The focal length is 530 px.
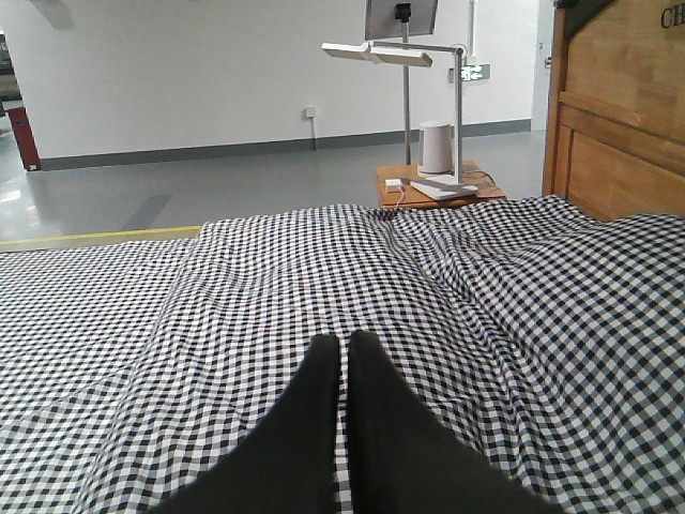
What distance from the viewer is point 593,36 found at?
1.18 meters

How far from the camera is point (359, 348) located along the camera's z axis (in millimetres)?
104

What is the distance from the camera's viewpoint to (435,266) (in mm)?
1140

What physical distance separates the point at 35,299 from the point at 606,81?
136.8cm

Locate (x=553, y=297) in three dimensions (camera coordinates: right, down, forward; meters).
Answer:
(0.322, 0.087, 0.823)

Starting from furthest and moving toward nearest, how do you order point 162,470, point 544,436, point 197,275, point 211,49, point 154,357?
point 211,49
point 197,275
point 154,357
point 544,436
point 162,470

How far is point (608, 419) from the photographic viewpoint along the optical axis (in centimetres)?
65.3

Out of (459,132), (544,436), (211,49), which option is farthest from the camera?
(211,49)

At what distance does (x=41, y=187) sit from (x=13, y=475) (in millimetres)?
3843

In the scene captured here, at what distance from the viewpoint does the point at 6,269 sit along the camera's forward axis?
1.42m

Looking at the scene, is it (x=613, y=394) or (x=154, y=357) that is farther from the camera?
(x=154, y=357)

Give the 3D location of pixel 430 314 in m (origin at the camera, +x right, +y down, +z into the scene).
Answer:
(0.147, 0.126, 0.910)

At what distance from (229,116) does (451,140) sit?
113.79 inches

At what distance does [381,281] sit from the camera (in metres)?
0.99

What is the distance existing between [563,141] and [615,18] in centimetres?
39.7

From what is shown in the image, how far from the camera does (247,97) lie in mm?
4317

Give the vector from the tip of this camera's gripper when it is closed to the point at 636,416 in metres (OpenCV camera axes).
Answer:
(0.341, 0.176, 0.507)

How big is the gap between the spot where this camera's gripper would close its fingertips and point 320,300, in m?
0.83

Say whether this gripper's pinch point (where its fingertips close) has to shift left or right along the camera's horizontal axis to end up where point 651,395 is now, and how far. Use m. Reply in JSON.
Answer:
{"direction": "right", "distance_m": 0.358}

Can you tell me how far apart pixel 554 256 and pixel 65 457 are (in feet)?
2.67

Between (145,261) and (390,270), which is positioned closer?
(390,270)

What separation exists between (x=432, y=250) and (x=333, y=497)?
742mm

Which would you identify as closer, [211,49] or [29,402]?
[29,402]

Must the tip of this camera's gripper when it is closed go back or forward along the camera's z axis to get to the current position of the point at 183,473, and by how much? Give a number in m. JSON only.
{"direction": "forward", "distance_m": 0.474}

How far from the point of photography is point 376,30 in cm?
195.2

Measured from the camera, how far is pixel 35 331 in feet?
3.59

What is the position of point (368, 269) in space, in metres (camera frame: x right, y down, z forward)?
(0.046, 0.056, 1.044)
